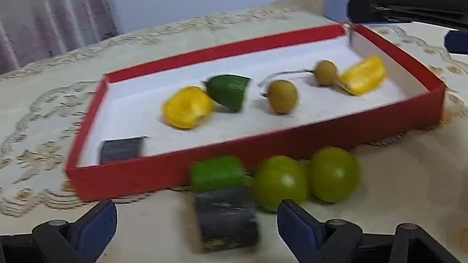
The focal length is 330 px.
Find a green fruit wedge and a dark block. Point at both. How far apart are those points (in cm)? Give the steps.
Green fruit wedge: at (226, 90), depth ≈ 29.4 cm
Dark block: at (226, 215), depth ≈ 17.0 cm
Difference across the image ≈ 8.0 cm
Depth difference = 29.4 - 17.0 = 12.4 cm
Straight-line distance = √(difference across the image² + depth difference²) = √(8.0² + 12.4²) = 14.8 cm
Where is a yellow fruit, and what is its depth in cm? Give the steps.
Location: (282, 94)
Edge pixels: (277, 80), (289, 112)
Apparent span = √((289 - 277)² + (112 - 80)²) = 34 px
Real span ≈ 3.1 cm
Depth = focal length × real span / apparent span = 330 × 3.1 / 34 = 30.1 cm
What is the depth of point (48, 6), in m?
1.121
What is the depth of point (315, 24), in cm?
50.1
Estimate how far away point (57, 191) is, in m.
0.262
